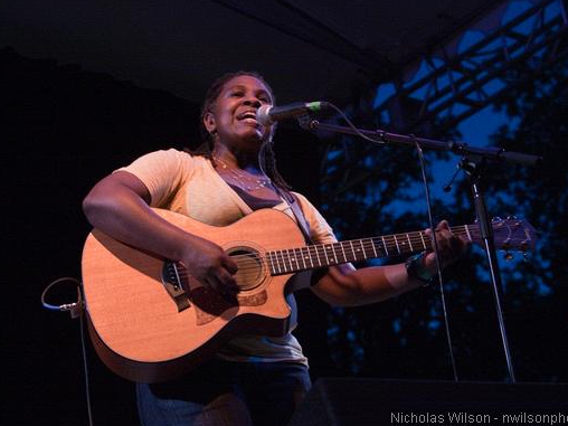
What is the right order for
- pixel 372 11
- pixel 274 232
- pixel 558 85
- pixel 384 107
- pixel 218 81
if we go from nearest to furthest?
1. pixel 274 232
2. pixel 218 81
3. pixel 372 11
4. pixel 384 107
5. pixel 558 85

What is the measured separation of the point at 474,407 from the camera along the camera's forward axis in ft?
5.77

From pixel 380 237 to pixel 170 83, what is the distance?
427 centimetres

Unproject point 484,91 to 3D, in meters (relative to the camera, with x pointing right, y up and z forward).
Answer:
(1.96, 1.19, 6.49)

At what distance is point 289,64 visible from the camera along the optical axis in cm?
649

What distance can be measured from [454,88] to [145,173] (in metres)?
4.43

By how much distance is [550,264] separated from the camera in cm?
778

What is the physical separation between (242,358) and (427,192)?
0.98 metres

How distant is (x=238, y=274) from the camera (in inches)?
102

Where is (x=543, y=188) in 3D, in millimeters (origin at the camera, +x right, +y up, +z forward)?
(3238, 306, 8281)

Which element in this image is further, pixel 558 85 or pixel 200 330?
pixel 558 85

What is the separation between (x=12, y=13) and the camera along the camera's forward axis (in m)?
5.56

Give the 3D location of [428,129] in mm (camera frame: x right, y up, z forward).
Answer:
(1524, 883, 7005)

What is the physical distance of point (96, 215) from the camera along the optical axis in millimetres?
2578

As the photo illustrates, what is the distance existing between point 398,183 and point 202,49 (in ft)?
15.7

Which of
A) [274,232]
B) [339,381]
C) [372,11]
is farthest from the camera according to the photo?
[372,11]

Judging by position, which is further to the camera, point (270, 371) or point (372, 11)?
point (372, 11)

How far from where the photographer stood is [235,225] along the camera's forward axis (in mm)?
2772

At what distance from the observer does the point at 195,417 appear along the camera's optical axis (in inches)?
87.9

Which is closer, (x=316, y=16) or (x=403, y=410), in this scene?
(x=403, y=410)

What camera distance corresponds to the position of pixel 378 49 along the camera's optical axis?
6.40 m

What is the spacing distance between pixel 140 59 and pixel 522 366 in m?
5.30

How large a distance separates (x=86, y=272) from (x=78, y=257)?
3.05 m
